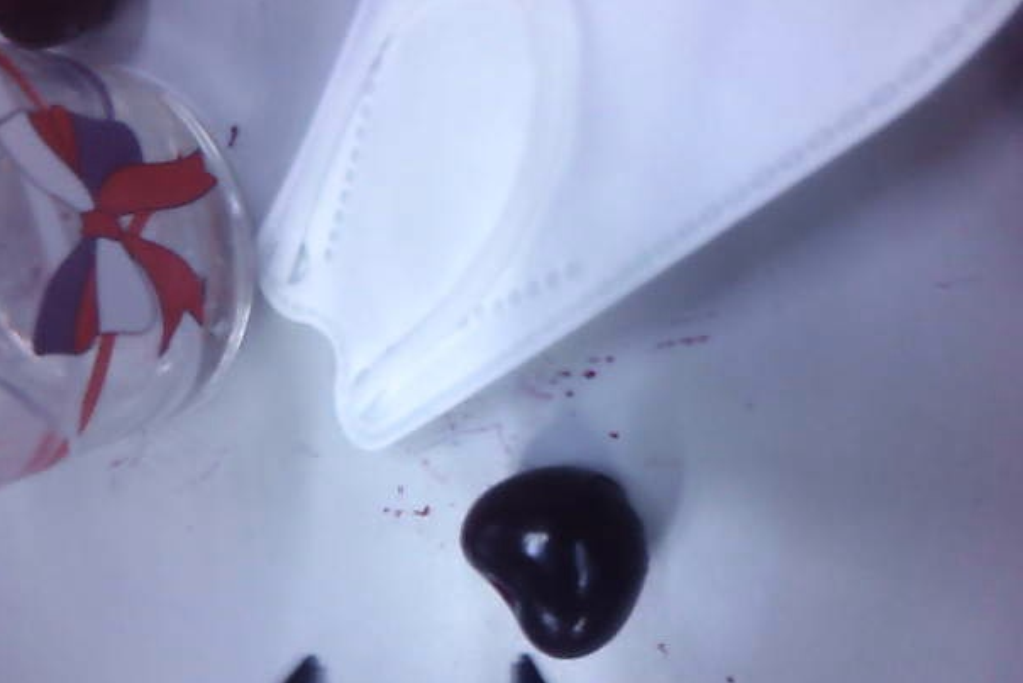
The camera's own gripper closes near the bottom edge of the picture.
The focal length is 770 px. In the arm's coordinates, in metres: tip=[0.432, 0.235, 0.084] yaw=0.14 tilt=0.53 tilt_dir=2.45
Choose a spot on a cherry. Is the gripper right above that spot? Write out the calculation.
Cherry: at (558, 556)
Going straight down, the gripper lands at: (502, 569)
Gap right in the picture ≈ 0.009 m
Gap up in the picture ≈ 0.004 m
Picture right, in the arm's axes = (cos(yaw), sin(yaw)) = (cos(0.14), sin(0.14)) = (0.990, 0.140)
Picture up, in the arm's axes = (-sin(yaw), cos(yaw)) = (-0.140, 0.990)
Move = gap right × picture right + gap up × picture up = 0.009 × (0.990, 0.140) + 0.004 × (-0.140, 0.990) = (0.008, 0.005) m
Goal = tip + move = (0.432, 0.235) + (0.008, 0.005) = (0.440, 0.240) m
Length of the move = √(0.008² + 0.005²) = 0.009 m
Lined up (within 0.02 m)? 0.009 < 0.02, so yes
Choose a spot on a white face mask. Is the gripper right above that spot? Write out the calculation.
White face mask: at (617, 144)
Going straight down, the gripper lands at: (502, 569)
Gap right in the picture ≈ 0.016 m
Gap up in the picture ≈ 0.064 m
Picture right, in the arm's axes = (cos(yaw), sin(yaw)) = (cos(0.14), sin(0.14)) = (0.990, 0.140)
Picture up, in the arm's axes = (-sin(yaw), cos(yaw)) = (-0.140, 0.990)
Move = gap right × picture right + gap up × picture up = 0.016 × (0.990, 0.140) + 0.064 × (-0.140, 0.990) = (0.007, 0.066) m
Goal = tip + move = (0.432, 0.235) + (0.007, 0.066) = (0.439, 0.301) m
Length of the move = √(0.007² + 0.066²) = 0.066 m
Lined up (within 0.02 m)? 0.066 ≥ 0.02, so no
